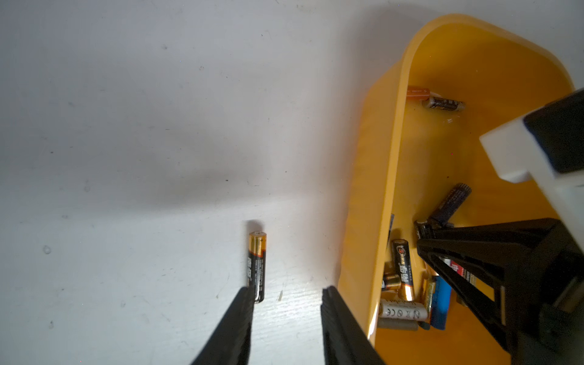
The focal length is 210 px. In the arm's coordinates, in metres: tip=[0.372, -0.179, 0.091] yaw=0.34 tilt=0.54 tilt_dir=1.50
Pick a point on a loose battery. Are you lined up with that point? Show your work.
Loose battery: at (257, 264)
Going straight down, the gripper lands at: (269, 250)
Error right in the picture: about -0.009 m
Error up in the picture: about -0.008 m
Picture right, in the arm's axes = (cos(yaw), sin(yaw)) = (cos(0.34), sin(0.34)) = (0.943, 0.333)
Picture up, in the arm's axes = (-sin(yaw), cos(yaw)) = (-0.333, 0.943)
Move = error right * picture right + error up * picture up = -0.009 * (0.943, 0.333) + (-0.008) * (-0.333, 0.943) = (-0.006, -0.011) m
Goal = tip + move = (0.372, -0.179) + (-0.006, -0.011) = (0.366, -0.190) m
Length of the move = sqrt((-0.006)^2 + (-0.011)^2) = 0.013 m
Lined up (within 0.02 m)? 0.013 < 0.02, so yes
